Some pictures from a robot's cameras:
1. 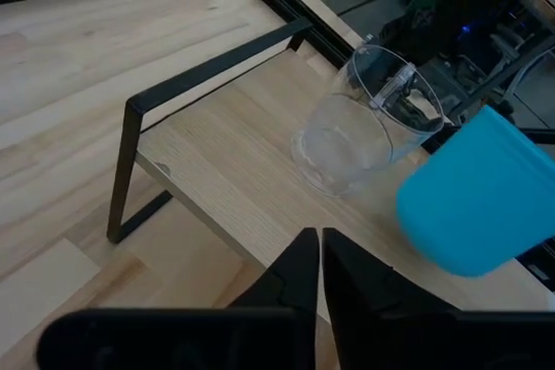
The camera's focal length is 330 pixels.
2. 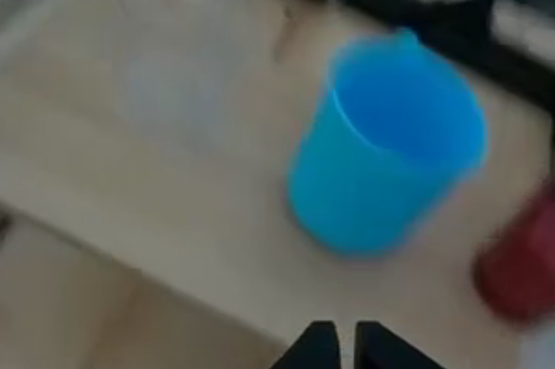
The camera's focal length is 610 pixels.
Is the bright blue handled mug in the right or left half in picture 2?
Right
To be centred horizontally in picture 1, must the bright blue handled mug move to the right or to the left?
Left
